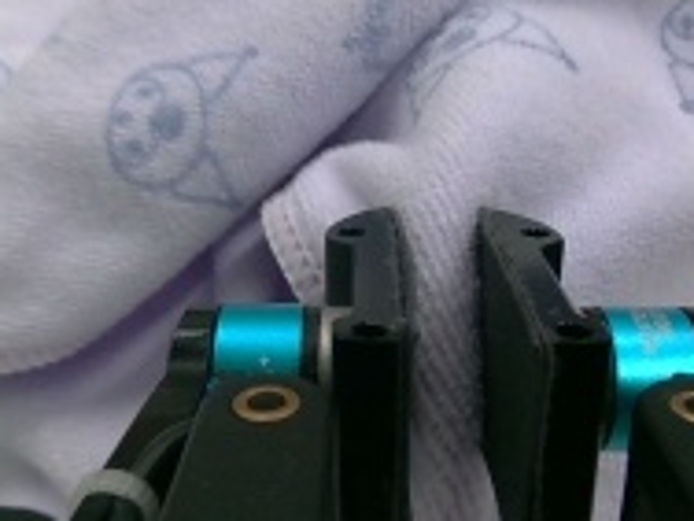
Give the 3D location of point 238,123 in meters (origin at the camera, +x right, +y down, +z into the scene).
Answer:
(-0.018, -0.023, 0.132)

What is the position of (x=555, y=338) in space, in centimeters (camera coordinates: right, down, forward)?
(2.0, 0.8, 7.8)

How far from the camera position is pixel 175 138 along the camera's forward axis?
0.13m

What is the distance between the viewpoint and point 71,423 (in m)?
0.16

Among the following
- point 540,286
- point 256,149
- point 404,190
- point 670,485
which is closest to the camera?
point 670,485

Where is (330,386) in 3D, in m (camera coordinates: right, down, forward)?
(-0.002, 0.013, 0.082)

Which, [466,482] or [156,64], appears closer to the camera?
[466,482]

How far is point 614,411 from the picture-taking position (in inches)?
3.12

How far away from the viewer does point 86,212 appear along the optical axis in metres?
0.14

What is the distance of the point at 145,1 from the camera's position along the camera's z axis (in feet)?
0.49

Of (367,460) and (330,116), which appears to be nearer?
(367,460)

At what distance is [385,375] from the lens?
79 mm

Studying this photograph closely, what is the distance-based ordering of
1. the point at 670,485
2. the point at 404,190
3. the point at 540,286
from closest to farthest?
the point at 670,485
the point at 540,286
the point at 404,190

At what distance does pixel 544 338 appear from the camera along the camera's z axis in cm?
7.8

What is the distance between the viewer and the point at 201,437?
66 millimetres

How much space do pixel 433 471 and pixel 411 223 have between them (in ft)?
0.11

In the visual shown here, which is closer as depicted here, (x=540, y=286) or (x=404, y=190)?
(x=540, y=286)

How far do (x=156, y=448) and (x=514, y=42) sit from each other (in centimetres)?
9.5

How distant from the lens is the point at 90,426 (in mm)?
162

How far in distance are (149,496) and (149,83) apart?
9.0 centimetres
